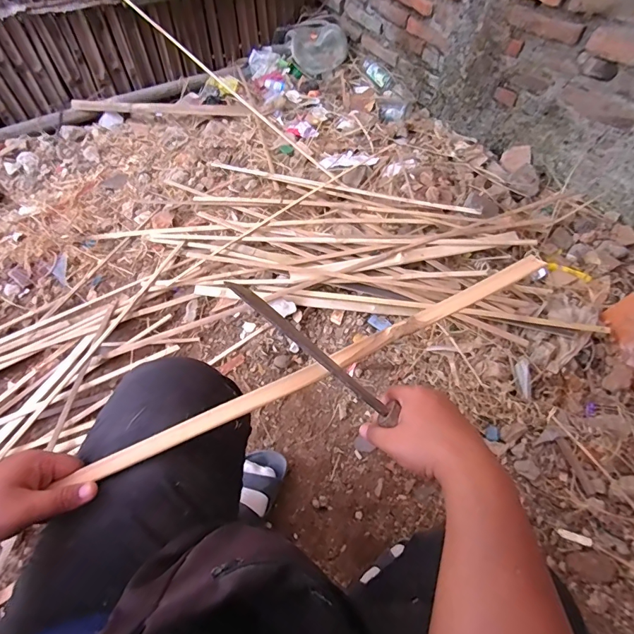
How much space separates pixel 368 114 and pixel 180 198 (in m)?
0.720

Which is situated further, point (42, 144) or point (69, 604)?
point (42, 144)

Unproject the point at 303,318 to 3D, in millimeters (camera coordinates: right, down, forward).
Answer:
(-34, 3, 1004)

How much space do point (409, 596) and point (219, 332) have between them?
0.728 meters

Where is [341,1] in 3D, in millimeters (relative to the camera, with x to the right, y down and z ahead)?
(95, -1233, 1591)

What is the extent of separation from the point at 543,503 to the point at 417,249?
24.10 inches

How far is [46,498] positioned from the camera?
0.375 m

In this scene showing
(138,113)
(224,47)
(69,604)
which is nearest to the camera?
(69,604)

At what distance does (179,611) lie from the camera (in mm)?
264

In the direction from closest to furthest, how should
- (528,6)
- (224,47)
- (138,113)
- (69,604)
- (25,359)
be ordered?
(69,604)
(25,359)
(528,6)
(138,113)
(224,47)

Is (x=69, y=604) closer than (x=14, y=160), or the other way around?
(x=69, y=604)

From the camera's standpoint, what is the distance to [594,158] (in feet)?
3.760

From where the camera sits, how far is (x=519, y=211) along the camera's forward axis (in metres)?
1.059

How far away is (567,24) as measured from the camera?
1.052 m

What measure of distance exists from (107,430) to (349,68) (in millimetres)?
1602

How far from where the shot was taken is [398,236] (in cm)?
108.1

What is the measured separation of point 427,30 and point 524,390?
1.179 meters

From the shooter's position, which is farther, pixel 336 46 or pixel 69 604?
pixel 336 46

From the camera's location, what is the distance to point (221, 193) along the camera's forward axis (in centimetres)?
123.2

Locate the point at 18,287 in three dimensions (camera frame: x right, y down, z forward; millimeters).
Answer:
(-786, -77, 1072)

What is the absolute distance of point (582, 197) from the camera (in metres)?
1.182

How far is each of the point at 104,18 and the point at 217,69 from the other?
41.2 centimetres

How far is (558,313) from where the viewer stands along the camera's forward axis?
37.65 inches
